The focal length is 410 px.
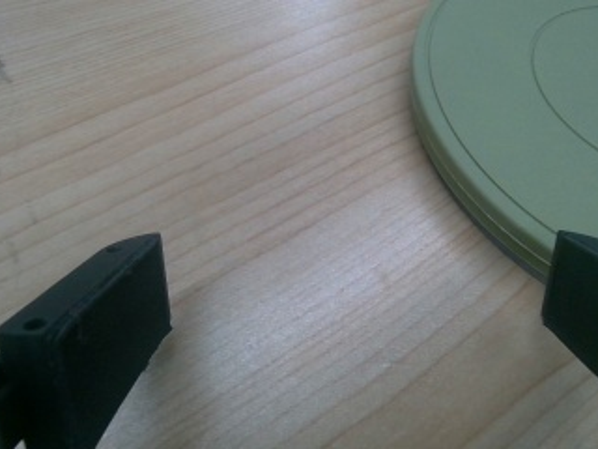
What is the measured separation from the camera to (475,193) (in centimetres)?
11.8

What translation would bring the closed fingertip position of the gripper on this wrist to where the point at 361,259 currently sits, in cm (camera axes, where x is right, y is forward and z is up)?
(0.5, 0.4, -0.2)

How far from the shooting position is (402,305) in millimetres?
111

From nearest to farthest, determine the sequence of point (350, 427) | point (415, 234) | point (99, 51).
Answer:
point (350, 427)
point (415, 234)
point (99, 51)

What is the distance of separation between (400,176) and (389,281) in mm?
37

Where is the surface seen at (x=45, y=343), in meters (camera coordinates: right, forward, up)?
(-0.034, 0.055, -0.016)

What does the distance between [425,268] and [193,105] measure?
0.313 ft

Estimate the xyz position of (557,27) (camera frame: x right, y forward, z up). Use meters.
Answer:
(0.097, 0.148, 0.074)

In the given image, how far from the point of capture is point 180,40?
0.16 m

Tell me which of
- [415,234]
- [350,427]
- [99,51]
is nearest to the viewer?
[350,427]

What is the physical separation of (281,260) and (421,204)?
4.8 centimetres

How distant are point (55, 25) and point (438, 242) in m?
0.17

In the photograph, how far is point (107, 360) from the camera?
0.221 ft

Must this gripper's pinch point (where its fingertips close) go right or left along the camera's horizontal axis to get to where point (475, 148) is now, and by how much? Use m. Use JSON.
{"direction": "right", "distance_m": 0.041}

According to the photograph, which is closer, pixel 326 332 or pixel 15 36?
pixel 326 332

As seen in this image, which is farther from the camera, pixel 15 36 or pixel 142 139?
pixel 15 36

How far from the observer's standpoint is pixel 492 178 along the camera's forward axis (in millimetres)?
117

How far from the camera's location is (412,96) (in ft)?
0.46

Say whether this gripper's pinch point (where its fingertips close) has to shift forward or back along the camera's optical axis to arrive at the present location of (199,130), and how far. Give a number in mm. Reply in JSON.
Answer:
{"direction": "forward", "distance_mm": 25}

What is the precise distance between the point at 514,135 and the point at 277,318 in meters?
0.09

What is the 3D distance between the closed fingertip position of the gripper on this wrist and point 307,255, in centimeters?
1.2

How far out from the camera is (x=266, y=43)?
0.524 feet

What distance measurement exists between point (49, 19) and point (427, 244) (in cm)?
16.8

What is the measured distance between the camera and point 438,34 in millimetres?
144

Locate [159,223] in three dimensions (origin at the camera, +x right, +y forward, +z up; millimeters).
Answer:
(-41, 122, 0)

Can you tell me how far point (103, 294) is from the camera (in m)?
0.07
